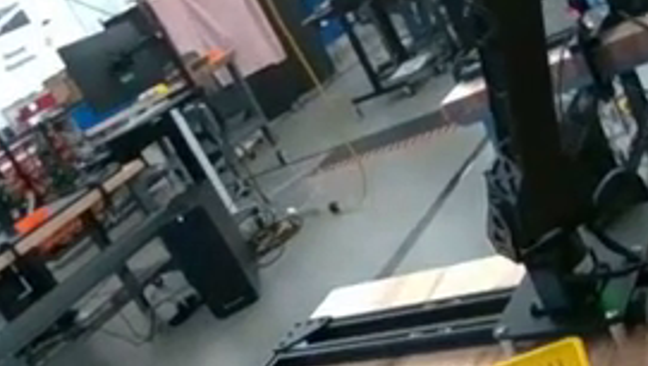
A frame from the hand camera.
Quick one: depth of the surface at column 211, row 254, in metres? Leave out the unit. 4.04
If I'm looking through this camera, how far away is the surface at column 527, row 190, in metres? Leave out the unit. 0.64
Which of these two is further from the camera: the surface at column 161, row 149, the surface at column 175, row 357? surface at column 161, row 149
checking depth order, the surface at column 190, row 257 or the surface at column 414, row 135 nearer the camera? surface at column 190, row 257
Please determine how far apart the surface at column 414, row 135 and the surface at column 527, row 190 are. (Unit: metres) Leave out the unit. 4.87
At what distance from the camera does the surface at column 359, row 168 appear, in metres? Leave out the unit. 5.35
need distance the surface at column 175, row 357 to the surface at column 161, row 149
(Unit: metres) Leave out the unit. 1.41
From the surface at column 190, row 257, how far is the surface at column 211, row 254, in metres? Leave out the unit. 0.11
